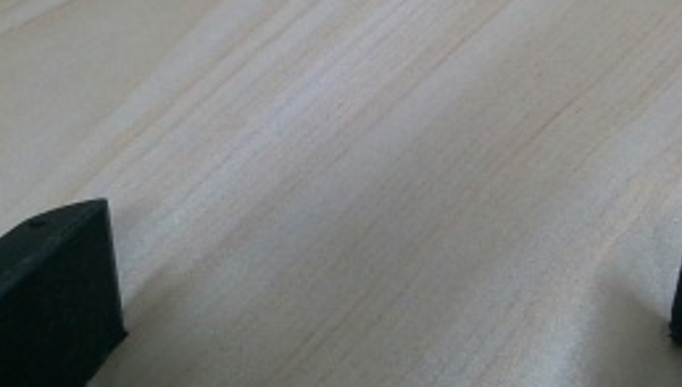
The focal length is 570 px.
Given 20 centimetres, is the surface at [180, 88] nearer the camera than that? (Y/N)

Y

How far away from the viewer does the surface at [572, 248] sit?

10.5 centimetres

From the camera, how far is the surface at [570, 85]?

12.1 centimetres

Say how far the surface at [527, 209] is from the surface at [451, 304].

2.4 centimetres

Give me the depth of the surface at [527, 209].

10.8 centimetres

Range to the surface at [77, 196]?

11.0 centimetres

